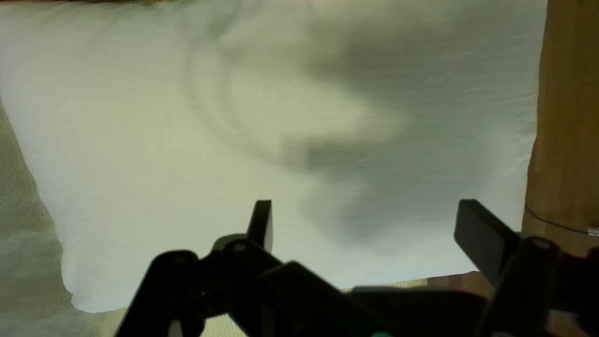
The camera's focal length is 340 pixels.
What is the range offset of the spot at 586,241 behind the spot at 565,66 (centimeters)? 20.7 cm
Estimate the distance between the camera and the spot at 62,166. Answer in centimeters. 42.1 cm
What's the distance to the spot at 353,169 from the camera position (centimeters)? 38.9 cm
